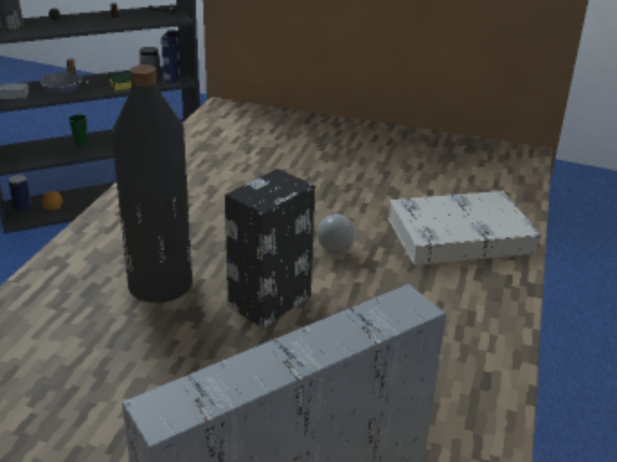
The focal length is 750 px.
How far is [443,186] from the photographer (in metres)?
1.288

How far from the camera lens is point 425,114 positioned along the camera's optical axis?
146.6 cm

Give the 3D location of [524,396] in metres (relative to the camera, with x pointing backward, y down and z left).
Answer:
(-0.877, 0.188, -0.247)

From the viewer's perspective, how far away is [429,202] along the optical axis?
1.175 meters

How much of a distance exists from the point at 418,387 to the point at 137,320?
41.2 centimetres

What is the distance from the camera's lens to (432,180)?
1.303 m

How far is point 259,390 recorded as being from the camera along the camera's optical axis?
590mm

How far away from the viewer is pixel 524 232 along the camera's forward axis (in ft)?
3.637

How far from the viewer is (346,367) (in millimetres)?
630

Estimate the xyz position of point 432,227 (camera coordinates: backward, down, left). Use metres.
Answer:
(-1.113, -0.006, -0.184)

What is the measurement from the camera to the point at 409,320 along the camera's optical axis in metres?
0.667

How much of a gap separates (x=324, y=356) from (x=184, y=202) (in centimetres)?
39.2

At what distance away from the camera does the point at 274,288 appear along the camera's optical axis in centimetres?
94.4

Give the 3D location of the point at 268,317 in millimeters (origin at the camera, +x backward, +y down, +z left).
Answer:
(-959, 109, 50)
